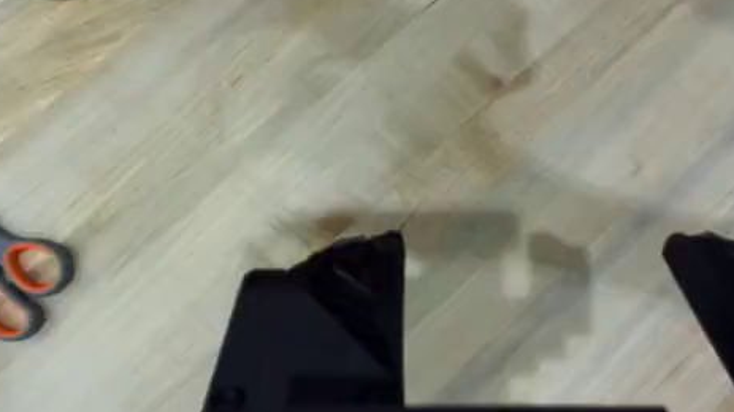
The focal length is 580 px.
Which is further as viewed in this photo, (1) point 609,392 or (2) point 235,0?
(2) point 235,0

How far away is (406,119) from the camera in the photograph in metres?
0.457

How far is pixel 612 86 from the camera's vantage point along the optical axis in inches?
17.87

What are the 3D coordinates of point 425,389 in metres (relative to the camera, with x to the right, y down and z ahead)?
(0.045, 0.138, 0.434)

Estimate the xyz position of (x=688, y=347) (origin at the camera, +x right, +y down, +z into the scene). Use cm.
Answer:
(24.7, 10.9, 42.9)

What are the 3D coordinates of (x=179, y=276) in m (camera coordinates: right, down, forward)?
(-0.142, 0.054, 0.450)

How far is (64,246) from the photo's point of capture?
17.95 inches

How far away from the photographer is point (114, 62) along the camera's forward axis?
1.548 ft

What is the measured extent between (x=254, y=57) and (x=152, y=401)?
274mm

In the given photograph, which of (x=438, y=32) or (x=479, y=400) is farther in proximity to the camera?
(x=438, y=32)

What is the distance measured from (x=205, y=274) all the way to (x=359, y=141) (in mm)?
156

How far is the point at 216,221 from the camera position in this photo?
1.490 feet

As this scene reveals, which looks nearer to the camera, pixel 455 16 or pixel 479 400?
pixel 479 400

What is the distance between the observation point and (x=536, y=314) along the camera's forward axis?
0.436 m

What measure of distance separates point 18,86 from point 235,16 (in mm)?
178

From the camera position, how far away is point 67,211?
46.0 cm

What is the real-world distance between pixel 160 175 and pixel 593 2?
374 mm

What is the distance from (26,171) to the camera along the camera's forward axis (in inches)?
18.29

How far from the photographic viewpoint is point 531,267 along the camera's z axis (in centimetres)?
44.1

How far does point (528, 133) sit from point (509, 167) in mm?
31

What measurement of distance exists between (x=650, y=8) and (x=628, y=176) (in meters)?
0.142
